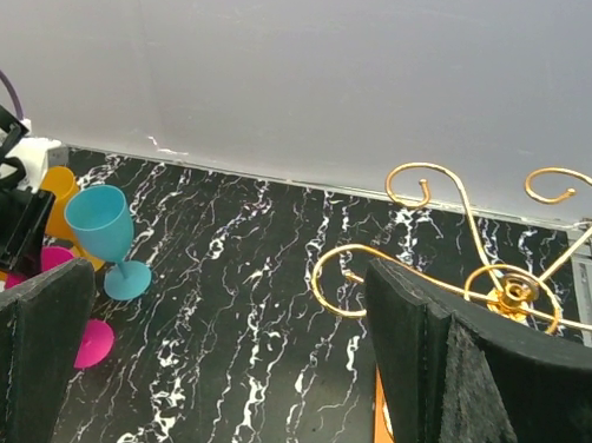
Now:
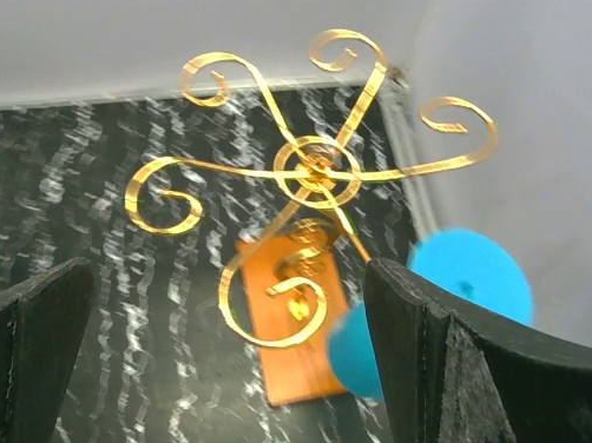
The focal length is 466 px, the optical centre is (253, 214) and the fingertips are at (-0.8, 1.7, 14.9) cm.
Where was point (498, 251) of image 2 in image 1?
out of view
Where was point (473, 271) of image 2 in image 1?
out of view
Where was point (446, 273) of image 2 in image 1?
out of view
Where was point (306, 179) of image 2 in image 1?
[494, 302]
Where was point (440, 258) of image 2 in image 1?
out of view
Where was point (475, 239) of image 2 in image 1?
out of view
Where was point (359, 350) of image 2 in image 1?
out of view
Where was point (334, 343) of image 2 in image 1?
out of view
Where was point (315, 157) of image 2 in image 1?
[514, 286]
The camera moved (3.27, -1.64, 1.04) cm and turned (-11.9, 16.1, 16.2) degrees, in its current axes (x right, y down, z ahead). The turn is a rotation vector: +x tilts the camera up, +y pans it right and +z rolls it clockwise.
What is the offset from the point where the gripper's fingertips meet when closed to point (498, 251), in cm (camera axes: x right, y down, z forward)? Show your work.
In image 1: out of view, so can't triangulate
Estimated depth ≈ 27.8 cm
Right of the camera ≈ 14.8 cm
Down from the camera ≈ 2.3 cm
Offset = (right, down, depth) - fingertips = (14.8, 2.3, 27.8) - (-0.8, 1.7, 14.9) = (15.6, 0.6, 12.9) cm
Would the fingertips close on that exact spot? no
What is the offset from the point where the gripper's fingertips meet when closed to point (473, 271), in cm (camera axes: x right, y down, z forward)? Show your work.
In image 1: out of view, so can't triangulate
Estimated depth ≈ 27.1 cm
Right of the camera = (x - centre x) * depth / focal length = (473 - 253) * 27.1 / 466 = 12.8 cm
Down from the camera = (y - centre y) * depth / focal length = (271 - 214) * 27.1 / 466 = 3.3 cm
Offset = (right, down, depth) - fingertips = (12.8, 3.3, 27.1) - (-0.8, 1.7, 14.9) = (13.6, 1.6, 12.2) cm
Would the fingertips close on that exact spot? no
